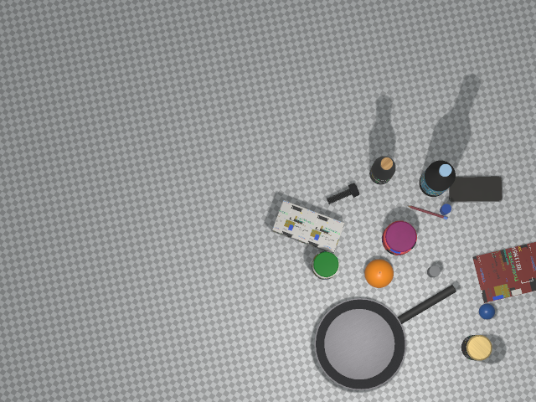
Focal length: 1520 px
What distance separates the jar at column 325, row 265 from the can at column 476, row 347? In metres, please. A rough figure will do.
0.4m
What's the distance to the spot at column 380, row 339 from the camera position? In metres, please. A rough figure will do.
4.0m
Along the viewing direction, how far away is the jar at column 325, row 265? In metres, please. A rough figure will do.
3.9m
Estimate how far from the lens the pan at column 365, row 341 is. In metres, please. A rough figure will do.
4.0m
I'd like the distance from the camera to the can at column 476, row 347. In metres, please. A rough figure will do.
3.9m
